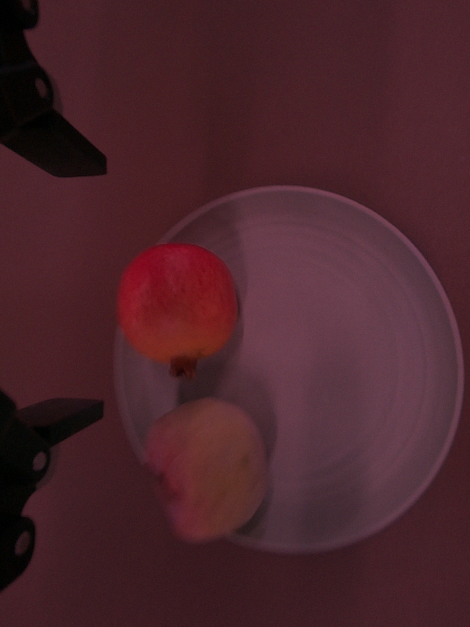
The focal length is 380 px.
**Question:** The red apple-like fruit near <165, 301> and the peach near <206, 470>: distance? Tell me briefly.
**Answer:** Roughly 9.7 centimetres.

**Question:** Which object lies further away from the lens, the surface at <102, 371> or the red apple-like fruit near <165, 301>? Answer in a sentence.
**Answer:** The more distant is the surface at <102, 371>.

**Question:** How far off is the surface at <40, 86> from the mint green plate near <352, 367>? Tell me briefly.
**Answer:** Roughly 20.6 centimetres in a straight line.

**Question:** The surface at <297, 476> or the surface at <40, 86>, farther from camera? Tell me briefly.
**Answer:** the surface at <297, 476>

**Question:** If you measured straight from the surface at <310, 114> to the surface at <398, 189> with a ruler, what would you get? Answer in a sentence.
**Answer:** They're about 8.1 centimetres apart.

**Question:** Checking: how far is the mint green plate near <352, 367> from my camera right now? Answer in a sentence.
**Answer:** It's roughly 23.5 centimetres from the lens.

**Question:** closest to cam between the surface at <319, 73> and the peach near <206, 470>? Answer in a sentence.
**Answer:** The peach near <206, 470> is closer.

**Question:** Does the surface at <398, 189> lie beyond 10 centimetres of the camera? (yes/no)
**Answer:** yes

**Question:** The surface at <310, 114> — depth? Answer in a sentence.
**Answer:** It's about 25.8 centimetres away.

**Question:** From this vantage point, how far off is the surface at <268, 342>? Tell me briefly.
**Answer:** Maybe 25.8 centimetres.

